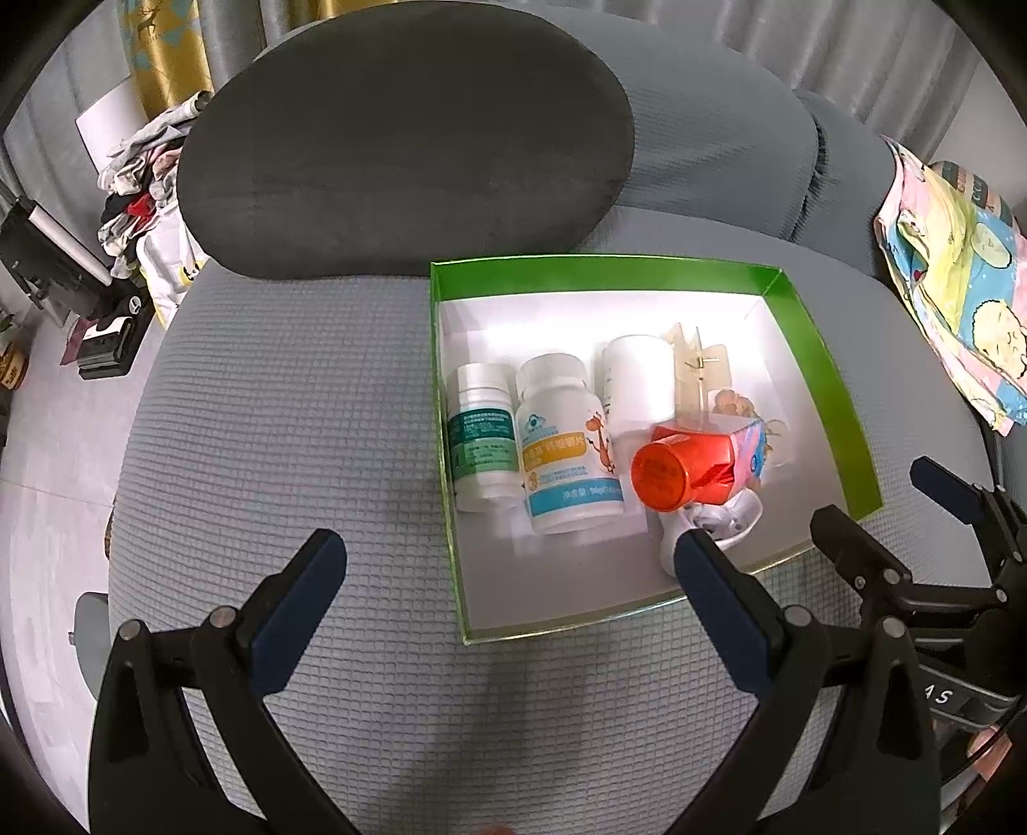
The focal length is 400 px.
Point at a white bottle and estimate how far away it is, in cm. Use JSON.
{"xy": [572, 482], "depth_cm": 18.9}
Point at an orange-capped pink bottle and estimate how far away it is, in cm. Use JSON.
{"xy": [700, 459], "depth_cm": 16.4}
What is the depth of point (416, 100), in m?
0.219
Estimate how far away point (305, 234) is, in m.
0.249
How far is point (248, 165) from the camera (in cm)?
21.1
